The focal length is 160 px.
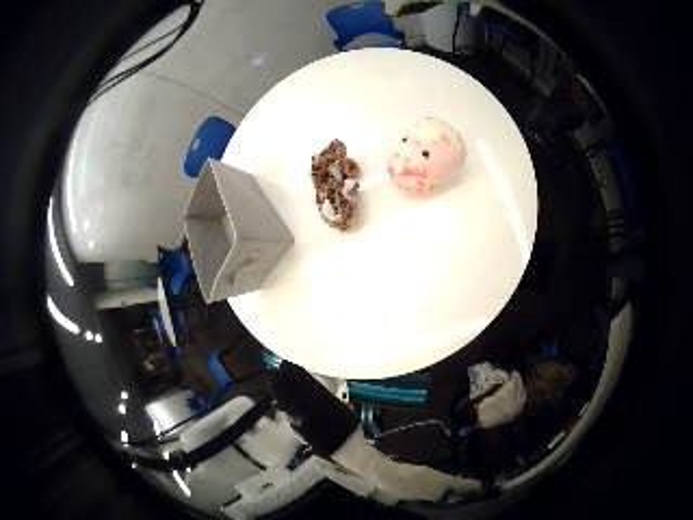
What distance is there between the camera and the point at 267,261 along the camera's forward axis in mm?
379

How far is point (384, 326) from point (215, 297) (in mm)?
400

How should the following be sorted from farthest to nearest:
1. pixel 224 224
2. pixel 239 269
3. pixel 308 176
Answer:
1. pixel 224 224
2. pixel 308 176
3. pixel 239 269

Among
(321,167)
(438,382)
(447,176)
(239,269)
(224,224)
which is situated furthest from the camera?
(438,382)

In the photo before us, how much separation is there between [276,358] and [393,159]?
71.4 cm

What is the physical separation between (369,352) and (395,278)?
0.178 meters

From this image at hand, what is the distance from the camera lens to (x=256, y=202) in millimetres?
378

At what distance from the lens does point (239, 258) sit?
0.295 m

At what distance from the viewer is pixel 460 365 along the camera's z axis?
0.815 meters

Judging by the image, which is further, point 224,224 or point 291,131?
point 224,224

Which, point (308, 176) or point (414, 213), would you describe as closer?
point (414, 213)

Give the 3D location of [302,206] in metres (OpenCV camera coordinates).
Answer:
(-0.103, -0.125, 0.395)

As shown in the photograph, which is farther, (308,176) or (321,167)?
(308,176)

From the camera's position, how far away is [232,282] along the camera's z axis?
13.41 inches

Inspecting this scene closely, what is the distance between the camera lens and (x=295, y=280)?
16.07 inches

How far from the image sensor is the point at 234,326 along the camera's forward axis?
194.9 centimetres

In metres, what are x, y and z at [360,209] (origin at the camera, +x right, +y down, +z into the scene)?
(0.036, -0.100, 0.335)

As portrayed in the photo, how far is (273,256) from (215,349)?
3.406m

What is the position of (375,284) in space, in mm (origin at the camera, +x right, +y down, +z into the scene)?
(66, 58, 327)

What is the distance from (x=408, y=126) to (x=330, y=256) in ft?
1.122

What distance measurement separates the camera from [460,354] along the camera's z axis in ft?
2.698

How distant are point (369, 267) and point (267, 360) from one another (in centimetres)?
59.1

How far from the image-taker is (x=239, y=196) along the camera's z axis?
0.331 meters
